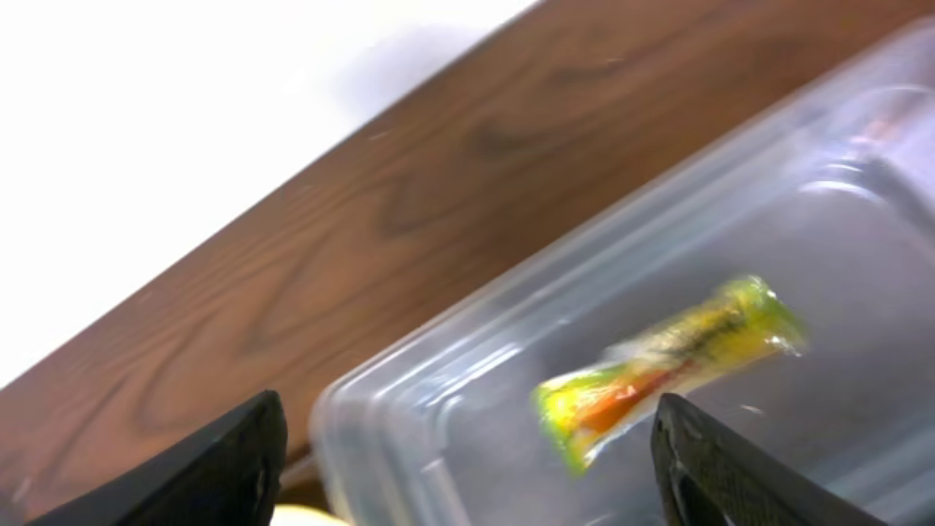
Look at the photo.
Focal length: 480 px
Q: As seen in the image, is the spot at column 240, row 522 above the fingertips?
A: No.
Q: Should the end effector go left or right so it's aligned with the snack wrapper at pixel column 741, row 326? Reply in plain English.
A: Right for the snack wrapper.
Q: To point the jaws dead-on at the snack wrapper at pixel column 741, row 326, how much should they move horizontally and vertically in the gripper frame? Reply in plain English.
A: It's 14.7 cm right and 6.4 cm down in the gripper's frame.
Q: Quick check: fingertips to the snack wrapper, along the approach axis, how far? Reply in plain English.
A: Around 14.2 cm forward.
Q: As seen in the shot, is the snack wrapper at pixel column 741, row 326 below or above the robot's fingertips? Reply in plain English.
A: In the shot, the snack wrapper at pixel column 741, row 326 is above the robot's fingertips.
